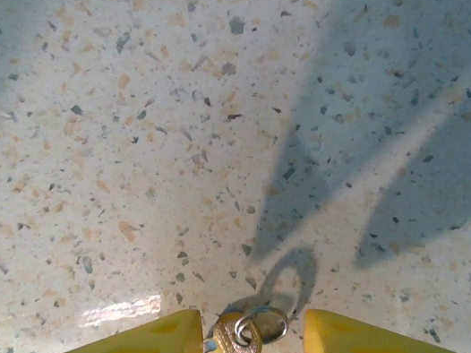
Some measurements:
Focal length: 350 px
**Question:** Figure out the three-component gripper-frame offset to the key at (x=239, y=338). Answer in centimetres. Use signs: + is right and up and forward.
**Answer:** (-0.4, -0.8, 0.4)

